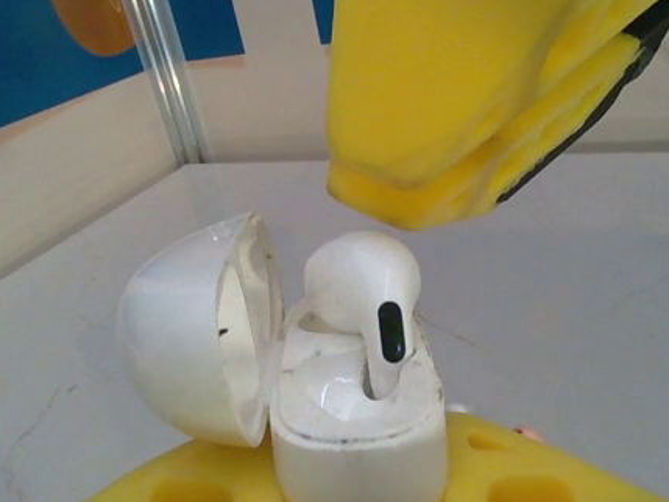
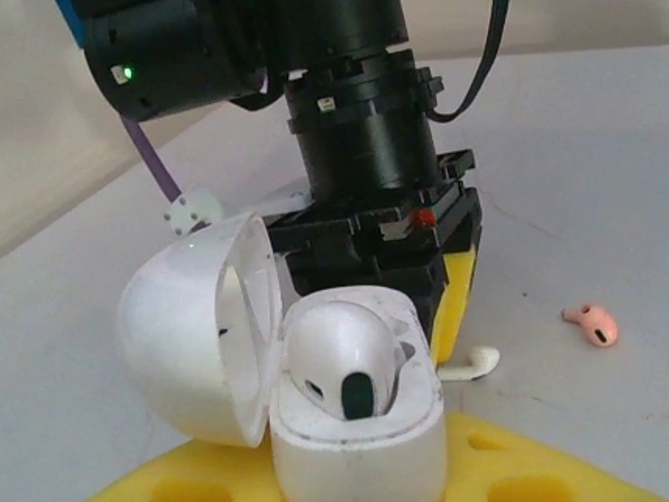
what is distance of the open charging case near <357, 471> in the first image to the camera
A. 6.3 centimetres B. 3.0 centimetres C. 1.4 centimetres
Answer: A. 6.3 centimetres
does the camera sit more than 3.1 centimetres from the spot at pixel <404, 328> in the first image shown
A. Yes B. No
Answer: A. Yes
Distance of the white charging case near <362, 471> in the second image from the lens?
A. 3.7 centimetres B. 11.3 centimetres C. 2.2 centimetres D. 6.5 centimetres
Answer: D. 6.5 centimetres
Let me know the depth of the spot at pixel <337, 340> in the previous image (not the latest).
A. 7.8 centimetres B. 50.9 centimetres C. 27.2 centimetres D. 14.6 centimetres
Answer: A. 7.8 centimetres
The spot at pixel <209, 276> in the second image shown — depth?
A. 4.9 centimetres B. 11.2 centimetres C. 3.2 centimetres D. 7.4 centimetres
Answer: D. 7.4 centimetres
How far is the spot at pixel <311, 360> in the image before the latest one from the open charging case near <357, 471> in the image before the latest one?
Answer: 1.6 centimetres
